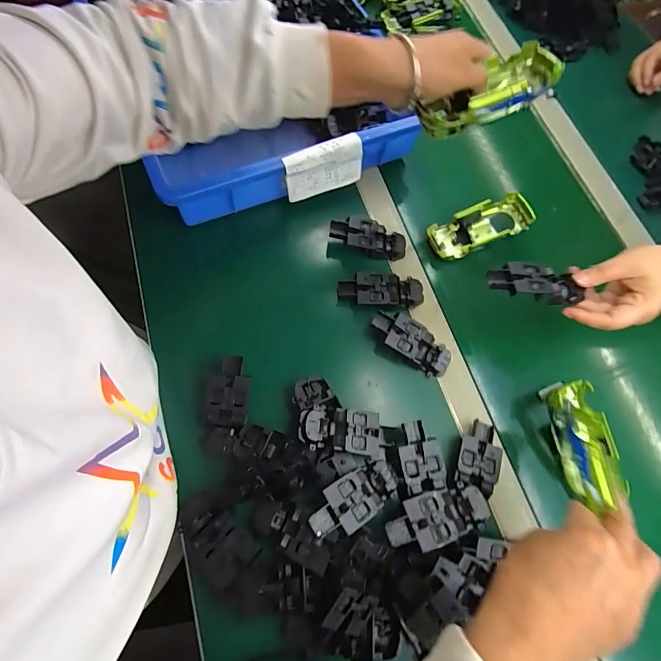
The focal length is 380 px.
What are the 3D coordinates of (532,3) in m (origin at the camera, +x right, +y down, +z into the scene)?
(0.363, -0.589, 0.690)

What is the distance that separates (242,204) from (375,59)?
0.745ft

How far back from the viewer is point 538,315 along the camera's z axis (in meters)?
0.489

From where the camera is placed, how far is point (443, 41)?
33.5cm

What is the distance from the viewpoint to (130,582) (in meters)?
0.253

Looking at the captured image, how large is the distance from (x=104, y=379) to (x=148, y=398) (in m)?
0.046

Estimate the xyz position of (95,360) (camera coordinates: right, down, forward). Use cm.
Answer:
(-16.1, 2.1, 26.2)

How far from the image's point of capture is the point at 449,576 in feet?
1.081

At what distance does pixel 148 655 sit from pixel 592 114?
142.4cm

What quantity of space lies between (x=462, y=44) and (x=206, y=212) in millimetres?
317

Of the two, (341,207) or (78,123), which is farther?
(341,207)

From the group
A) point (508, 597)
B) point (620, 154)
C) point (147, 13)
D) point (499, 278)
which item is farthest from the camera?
point (620, 154)

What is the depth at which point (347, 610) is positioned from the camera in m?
0.324

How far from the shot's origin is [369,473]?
388 millimetres

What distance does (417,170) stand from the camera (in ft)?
1.834

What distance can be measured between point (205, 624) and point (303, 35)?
1.681 feet

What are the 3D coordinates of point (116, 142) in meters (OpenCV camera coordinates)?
(-0.175, -0.155, 0.315)

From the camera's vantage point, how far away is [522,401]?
46.4 cm

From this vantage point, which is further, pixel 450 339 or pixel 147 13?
pixel 450 339

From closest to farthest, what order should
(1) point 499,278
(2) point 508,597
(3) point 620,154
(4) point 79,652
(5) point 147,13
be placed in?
(4) point 79,652
(2) point 508,597
(5) point 147,13
(1) point 499,278
(3) point 620,154

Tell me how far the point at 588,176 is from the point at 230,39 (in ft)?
1.723

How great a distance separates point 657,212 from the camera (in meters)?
0.580

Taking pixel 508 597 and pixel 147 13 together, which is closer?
pixel 508 597
